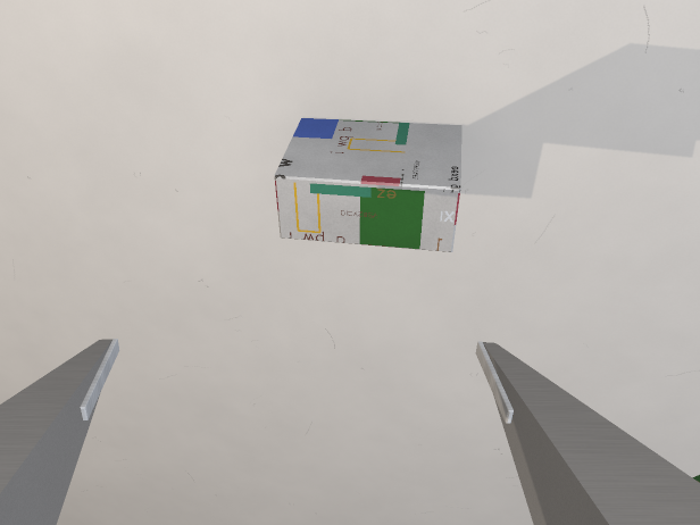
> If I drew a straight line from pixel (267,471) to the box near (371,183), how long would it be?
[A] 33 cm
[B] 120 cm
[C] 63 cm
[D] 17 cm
A
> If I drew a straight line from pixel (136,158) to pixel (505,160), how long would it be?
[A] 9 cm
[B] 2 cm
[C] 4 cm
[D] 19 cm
D
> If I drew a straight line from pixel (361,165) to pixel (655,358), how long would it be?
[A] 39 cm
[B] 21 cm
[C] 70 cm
B
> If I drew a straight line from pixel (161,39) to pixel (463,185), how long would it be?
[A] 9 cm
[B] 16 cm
B
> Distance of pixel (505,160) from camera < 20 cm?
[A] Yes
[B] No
B
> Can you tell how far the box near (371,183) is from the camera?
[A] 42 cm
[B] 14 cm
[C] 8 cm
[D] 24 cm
D
